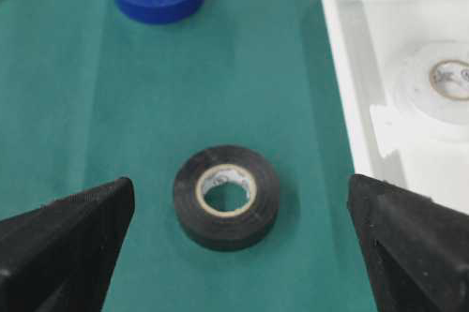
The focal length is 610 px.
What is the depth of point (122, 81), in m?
0.446
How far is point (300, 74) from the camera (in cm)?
45.1
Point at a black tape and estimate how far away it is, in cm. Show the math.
Location: (221, 233)
Edge pixels: (173, 198), (279, 198)
Size in pixels = 279 - 173 = 106 px
Actual size ~ 6.5 cm
Depth = focal length * actual size / size in pixels = 610 * 6.5 / 106 = 37.4 cm
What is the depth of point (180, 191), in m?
0.377
